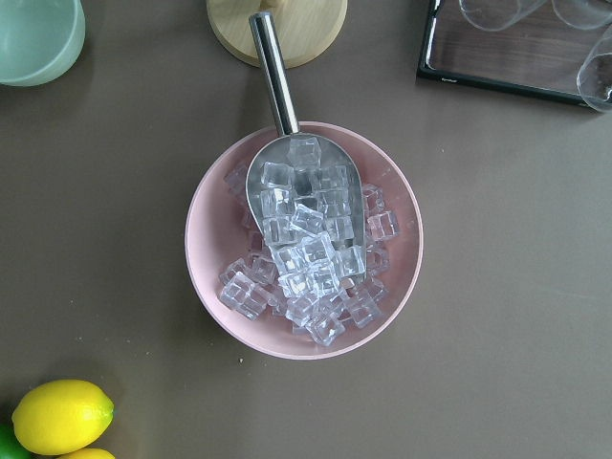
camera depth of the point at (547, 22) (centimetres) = 47
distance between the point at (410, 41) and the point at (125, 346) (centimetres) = 45
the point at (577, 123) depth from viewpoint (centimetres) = 47
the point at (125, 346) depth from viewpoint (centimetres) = 47
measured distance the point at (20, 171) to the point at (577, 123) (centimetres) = 60
